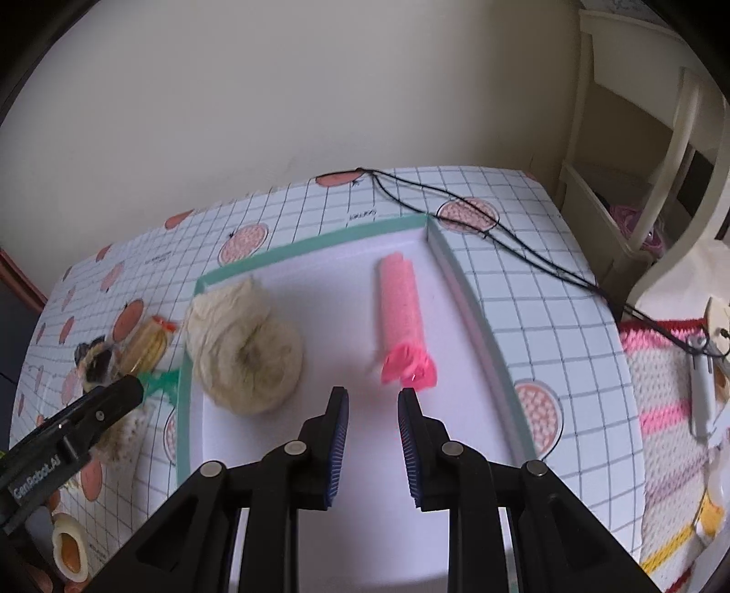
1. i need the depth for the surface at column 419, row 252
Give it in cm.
25.0 centimeters
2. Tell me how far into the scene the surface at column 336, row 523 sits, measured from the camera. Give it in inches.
5.7 inches
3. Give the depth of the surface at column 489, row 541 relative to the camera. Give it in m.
0.043 meters
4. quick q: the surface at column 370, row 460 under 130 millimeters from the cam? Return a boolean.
False
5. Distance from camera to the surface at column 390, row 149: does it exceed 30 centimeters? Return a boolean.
True
